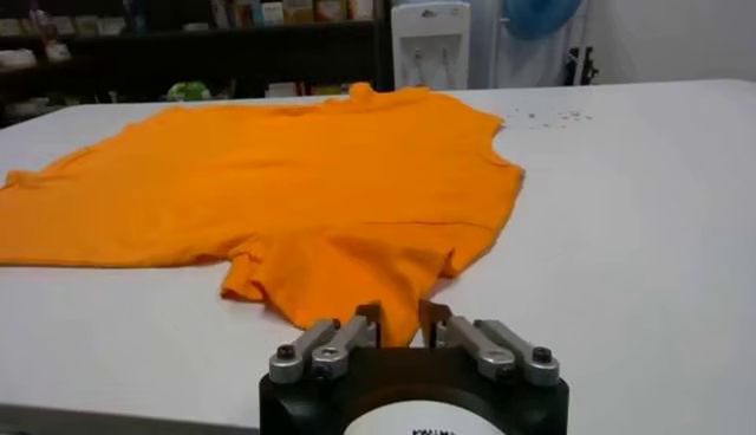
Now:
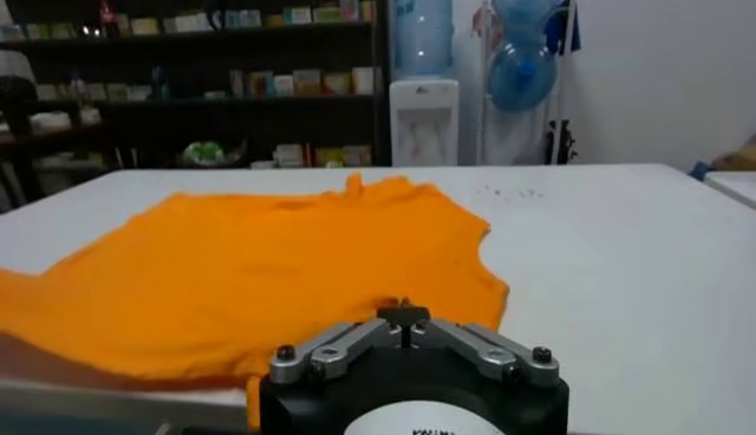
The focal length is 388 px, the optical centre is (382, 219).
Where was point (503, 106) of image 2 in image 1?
[520, 32]
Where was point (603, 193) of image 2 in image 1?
[665, 112]
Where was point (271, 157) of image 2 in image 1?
[263, 96]
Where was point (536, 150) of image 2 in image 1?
[553, 84]
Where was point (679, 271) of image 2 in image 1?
out of view
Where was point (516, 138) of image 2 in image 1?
[532, 70]
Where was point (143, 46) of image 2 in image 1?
out of view
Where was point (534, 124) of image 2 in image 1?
[553, 53]
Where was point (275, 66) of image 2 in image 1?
out of view
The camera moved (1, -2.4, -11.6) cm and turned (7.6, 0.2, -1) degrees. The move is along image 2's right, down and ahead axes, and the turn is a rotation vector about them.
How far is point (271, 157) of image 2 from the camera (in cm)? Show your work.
Match in image 1: (263, 96)
Lens distortion: small
With the camera's turn undone = (263, 96) rotated by (-7.6, -0.2, 1) degrees = (267, 149)
Shift in y = 149 − 157 = -8 px, too small to triangulate
Estimated depth ≈ 224.6 cm
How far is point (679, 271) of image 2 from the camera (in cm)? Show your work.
Match in image 1: out of view, so can't triangulate
Estimated depth ≈ 41.9 cm
